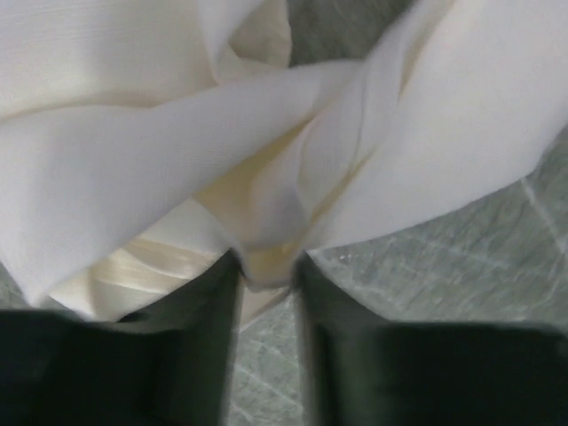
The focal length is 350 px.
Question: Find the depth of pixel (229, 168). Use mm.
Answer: 122 mm.

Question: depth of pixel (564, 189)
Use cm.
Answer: 18.6 cm.

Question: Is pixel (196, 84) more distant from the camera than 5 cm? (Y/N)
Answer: Y.

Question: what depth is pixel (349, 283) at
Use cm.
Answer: 22.3 cm.

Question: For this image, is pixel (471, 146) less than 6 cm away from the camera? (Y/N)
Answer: N.

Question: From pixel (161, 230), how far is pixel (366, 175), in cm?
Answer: 8.3 cm.

